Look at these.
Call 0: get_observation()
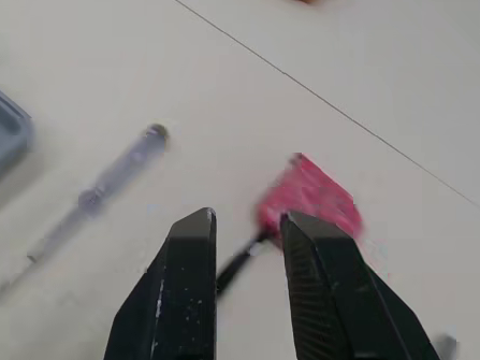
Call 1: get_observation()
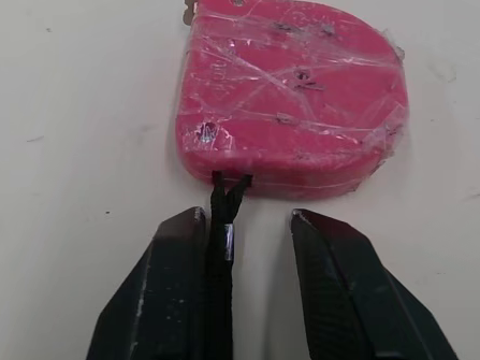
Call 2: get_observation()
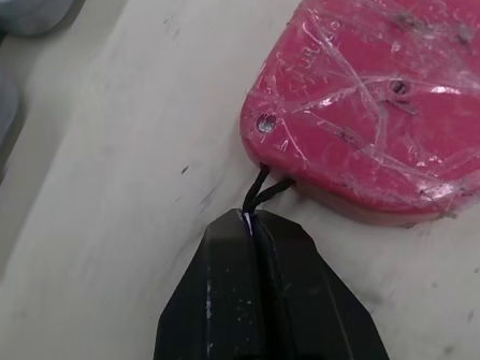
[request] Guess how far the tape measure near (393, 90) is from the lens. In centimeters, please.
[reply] 9.3 centimeters
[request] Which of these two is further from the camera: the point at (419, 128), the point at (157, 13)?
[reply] the point at (157, 13)
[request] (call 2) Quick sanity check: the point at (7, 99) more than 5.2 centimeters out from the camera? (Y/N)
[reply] Y
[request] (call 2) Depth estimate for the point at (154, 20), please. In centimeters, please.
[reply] 11.9 centimeters
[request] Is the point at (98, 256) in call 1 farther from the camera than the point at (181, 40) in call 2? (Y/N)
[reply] N
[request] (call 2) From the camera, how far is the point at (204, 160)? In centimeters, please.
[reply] 10.6 centimeters
